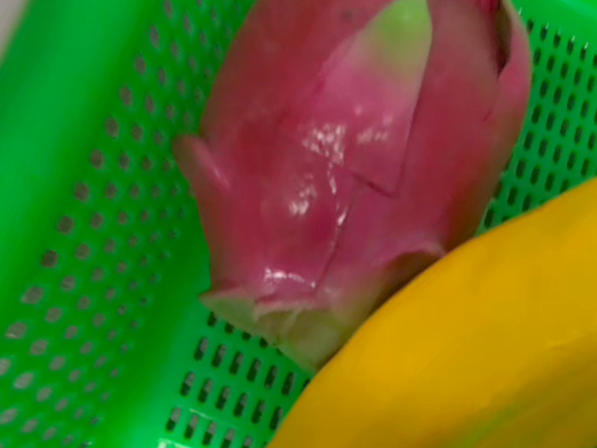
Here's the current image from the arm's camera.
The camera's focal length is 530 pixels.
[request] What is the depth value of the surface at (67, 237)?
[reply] About 0.116m.
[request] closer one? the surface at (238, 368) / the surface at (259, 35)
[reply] The surface at (259, 35).
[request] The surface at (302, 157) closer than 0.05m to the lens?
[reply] Nope.
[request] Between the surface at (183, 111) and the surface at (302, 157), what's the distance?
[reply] About 0.048m.
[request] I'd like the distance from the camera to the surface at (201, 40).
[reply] About 0.144m.
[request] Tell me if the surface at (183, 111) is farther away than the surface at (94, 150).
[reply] Yep.
